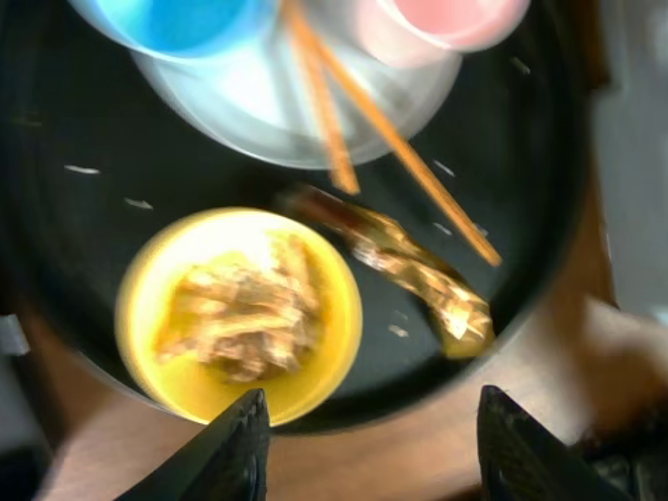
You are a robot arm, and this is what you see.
From the lens, the bowl @ (160, 299) is about 26.4 centimetres away.
The spot at (31, 102) sits 26.7 centimetres from the camera.
The distance from the camera to the blue cup @ (188, 21) is 19.5 centimetres.
In this image, the depth of the spot at (93, 210) is roughly 27.7 centimetres.
The actual distance between the spot at (290, 394) and the bowl @ (160, 299) is close to 9.1 centimetres.
Behind the spot at (491, 408), at a greater camera distance, sits the spot at (404, 394), by 22.4 centimetres.
From where the picture was taken, the spot at (141, 34) is about 19.2 centimetres away.
